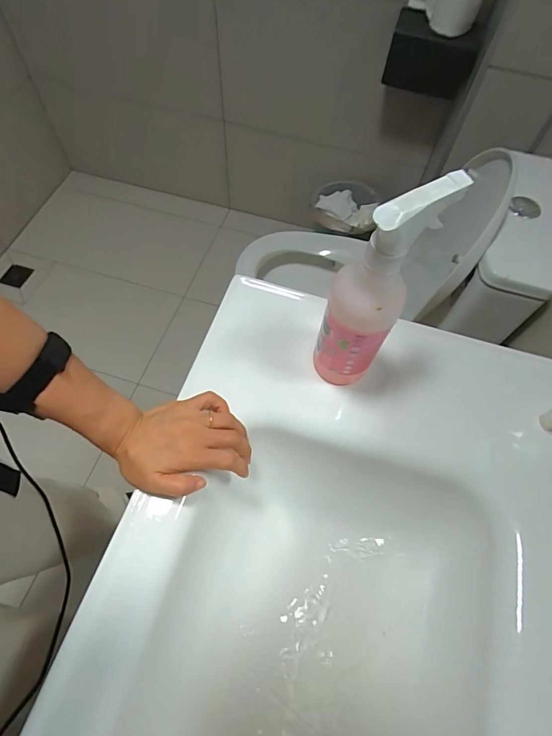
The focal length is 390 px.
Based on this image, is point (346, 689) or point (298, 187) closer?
point (346, 689)

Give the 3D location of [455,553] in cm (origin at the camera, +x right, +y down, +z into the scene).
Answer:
(21.5, 22.3, 46.6)

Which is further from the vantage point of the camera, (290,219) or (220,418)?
(290,219)

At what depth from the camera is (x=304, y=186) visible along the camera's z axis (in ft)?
5.134

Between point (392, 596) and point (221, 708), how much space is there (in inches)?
9.14

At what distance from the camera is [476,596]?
17.41 inches

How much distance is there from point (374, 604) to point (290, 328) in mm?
356

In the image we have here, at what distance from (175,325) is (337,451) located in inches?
51.46

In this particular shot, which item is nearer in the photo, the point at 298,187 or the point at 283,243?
the point at 283,243

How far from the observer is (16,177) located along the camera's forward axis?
145.9 centimetres

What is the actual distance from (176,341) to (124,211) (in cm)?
64.2

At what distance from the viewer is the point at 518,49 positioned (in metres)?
0.892

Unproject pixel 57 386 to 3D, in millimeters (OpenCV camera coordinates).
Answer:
(-187, 16, 334)

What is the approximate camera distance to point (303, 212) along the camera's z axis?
1.646m

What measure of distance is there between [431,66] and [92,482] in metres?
1.433

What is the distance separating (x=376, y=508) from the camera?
0.497 metres

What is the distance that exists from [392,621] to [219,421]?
12.71 inches

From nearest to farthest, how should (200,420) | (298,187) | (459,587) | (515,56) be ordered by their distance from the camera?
1. (200,420)
2. (459,587)
3. (515,56)
4. (298,187)

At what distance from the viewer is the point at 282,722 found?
421mm

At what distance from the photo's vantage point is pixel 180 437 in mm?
391

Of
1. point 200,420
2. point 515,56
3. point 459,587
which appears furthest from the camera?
point 515,56

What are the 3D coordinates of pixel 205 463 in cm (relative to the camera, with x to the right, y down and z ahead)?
(-7.1, 9.6, 38.7)

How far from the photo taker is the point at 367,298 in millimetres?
333
